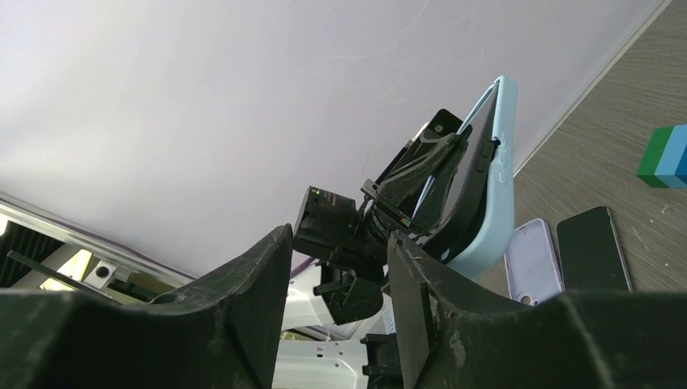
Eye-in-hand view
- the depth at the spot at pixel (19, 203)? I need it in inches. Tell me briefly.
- It's roughly 27.4 inches from the lens.
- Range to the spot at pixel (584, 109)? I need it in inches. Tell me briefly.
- The spot at pixel (584, 109) sits about 22.2 inches away.
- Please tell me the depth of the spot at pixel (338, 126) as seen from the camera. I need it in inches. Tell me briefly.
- 26.1 inches.
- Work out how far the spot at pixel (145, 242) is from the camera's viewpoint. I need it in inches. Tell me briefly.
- Somewhere near 29.8 inches.
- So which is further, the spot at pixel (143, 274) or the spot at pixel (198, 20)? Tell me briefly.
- That's the spot at pixel (143, 274).
